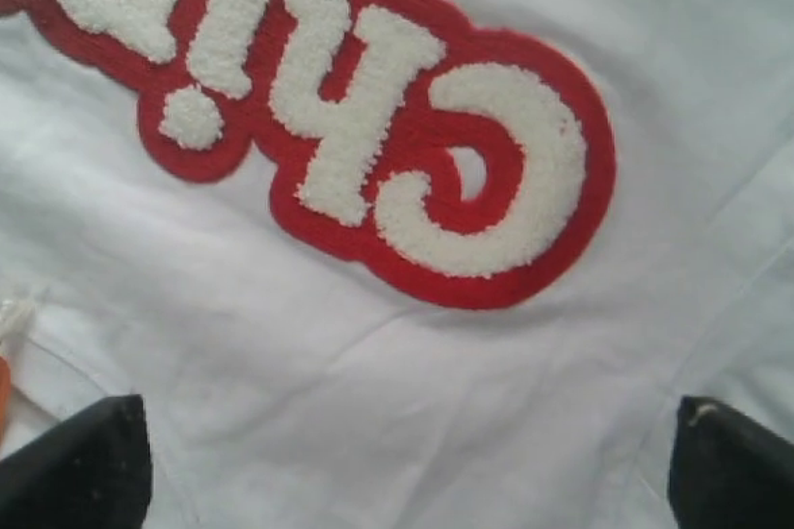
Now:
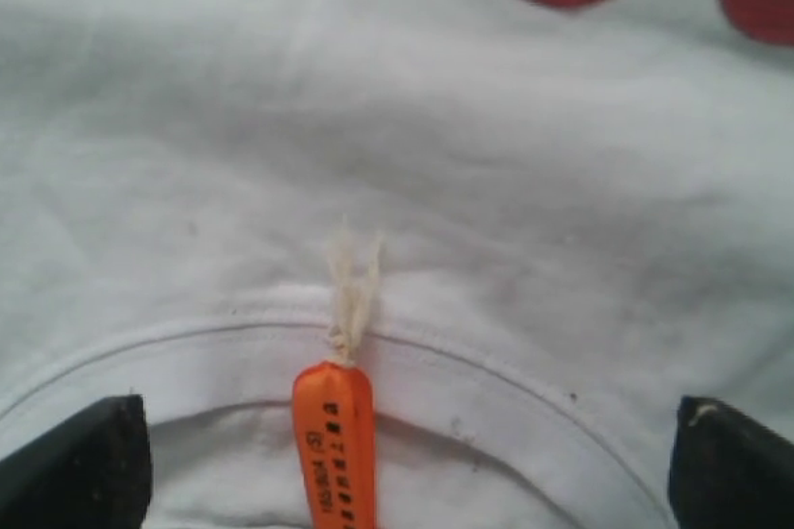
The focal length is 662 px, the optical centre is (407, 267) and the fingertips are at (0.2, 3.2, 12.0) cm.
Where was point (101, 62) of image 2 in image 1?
out of view
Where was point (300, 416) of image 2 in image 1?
out of view
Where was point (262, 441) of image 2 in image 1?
out of view
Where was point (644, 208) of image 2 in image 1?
[193, 310]
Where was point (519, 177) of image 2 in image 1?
[130, 269]
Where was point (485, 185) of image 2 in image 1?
[112, 268]
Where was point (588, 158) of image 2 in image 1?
[167, 271]
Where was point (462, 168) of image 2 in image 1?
[102, 254]
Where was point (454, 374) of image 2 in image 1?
[69, 378]
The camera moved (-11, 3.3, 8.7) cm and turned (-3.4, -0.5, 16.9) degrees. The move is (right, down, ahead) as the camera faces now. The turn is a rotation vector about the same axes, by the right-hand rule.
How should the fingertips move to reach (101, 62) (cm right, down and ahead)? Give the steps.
Same point in image 1: out of view, so can't triangulate
Depth: about 13.3 cm
Right of the camera = (x - centre x) * depth / focal length = (101 - 407) * 13.3 / 662 = -6.1 cm
Down from the camera = (y - centre y) * depth / focal length = (62 - 267) * 13.3 / 662 = -4.1 cm
Offset = (right, down, depth) - fingertips = (-6.1, -4.1, 13.3) - (0.2, 3.2, 12.0) = (-6.3, -7.3, 1.3) cm
Between the fingers? no
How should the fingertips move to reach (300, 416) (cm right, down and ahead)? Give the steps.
Same point in image 1: out of view, so can't triangulate
Depth: about 13.3 cm
Right of the camera = (x - centre x) * depth / focal length = (300 - 407) * 13.3 / 662 = -2.1 cm
Down from the camera = (y - centre y) * depth / focal length = (416 - 267) * 13.3 / 662 = 3.0 cm
Offset = (right, down, depth) - fingertips = (-2.1, 3.0, 13.3) - (0.2, 3.2, 12.0) = (-2.3, -0.2, 1.3) cm
Between the fingers? maybe
